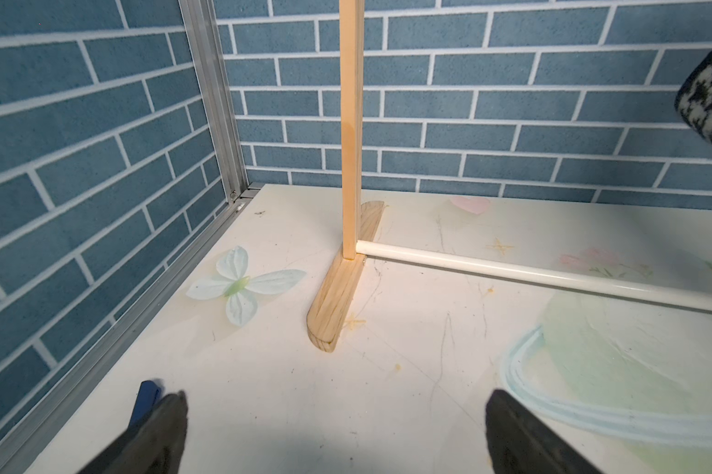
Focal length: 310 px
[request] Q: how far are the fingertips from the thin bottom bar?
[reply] 14.1 inches
